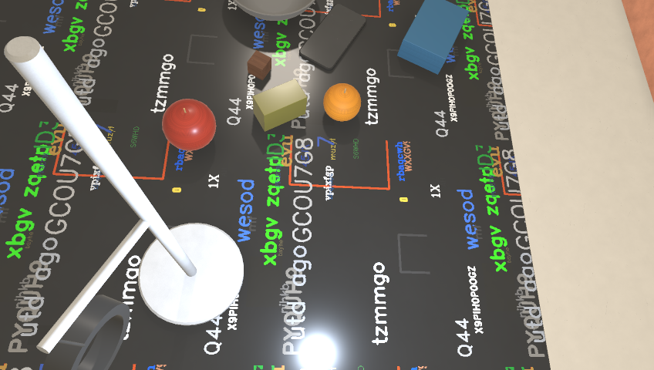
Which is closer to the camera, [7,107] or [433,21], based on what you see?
[7,107]

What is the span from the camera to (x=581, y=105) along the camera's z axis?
197.7cm

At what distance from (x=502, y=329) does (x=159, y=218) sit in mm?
518

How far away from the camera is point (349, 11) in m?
0.88

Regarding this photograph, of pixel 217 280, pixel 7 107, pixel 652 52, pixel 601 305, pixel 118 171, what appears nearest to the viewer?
pixel 118 171

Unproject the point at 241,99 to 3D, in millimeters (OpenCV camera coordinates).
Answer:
(-145, -145, 787)

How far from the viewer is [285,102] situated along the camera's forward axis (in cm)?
73.5

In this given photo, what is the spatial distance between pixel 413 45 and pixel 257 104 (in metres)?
0.30

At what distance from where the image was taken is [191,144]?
696mm

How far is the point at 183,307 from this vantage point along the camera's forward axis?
63.5cm

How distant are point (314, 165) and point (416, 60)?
283 millimetres

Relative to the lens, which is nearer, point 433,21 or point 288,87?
point 288,87

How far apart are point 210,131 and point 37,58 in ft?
1.62

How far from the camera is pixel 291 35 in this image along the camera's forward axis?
85.1 cm

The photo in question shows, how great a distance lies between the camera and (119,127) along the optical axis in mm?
743

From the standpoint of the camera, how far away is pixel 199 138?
0.69 meters

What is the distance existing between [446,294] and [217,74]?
0.52 meters

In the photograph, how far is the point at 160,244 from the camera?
26.16 inches

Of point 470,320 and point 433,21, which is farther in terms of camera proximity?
point 433,21

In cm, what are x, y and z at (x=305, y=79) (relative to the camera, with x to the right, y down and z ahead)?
(-3.9, -18.7, 81.7)

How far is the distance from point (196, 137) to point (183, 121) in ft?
0.10

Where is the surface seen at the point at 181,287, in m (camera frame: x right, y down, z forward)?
(-0.202, 0.143, 0.645)

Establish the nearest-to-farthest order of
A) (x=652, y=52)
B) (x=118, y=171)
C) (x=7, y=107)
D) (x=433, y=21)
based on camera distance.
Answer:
(x=118, y=171) < (x=7, y=107) < (x=433, y=21) < (x=652, y=52)
